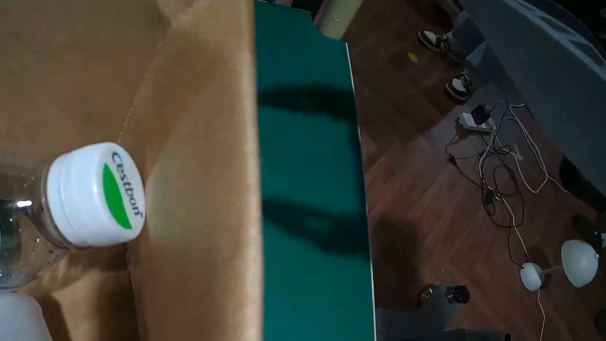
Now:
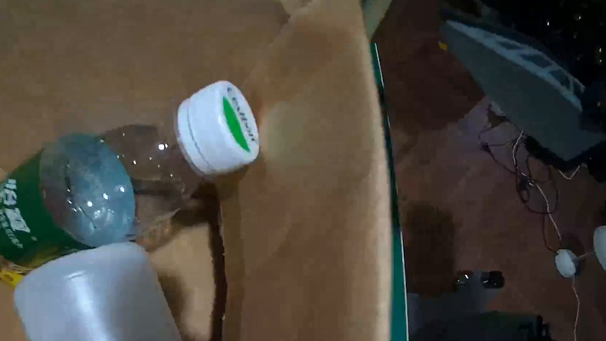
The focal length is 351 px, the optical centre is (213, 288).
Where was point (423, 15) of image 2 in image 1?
[395, 25]
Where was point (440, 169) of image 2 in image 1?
[407, 181]
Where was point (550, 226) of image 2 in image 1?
[516, 240]
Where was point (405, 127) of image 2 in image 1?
[373, 138]
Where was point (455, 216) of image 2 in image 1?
[420, 229]
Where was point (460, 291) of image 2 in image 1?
[424, 306]
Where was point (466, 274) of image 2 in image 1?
[430, 289]
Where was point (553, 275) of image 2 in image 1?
[519, 289]
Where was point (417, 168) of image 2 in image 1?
[384, 180]
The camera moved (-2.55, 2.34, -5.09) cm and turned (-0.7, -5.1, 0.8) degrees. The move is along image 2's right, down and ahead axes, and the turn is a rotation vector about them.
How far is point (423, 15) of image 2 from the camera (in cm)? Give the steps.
Same point in image 1: (395, 25)
Lens distortion: too large to triangulate
Depth ≈ 152.5 cm
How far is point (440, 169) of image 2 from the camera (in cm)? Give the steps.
Same point in image 1: (407, 181)
Lens distortion: too large to triangulate
Depth ≈ 122.8 cm
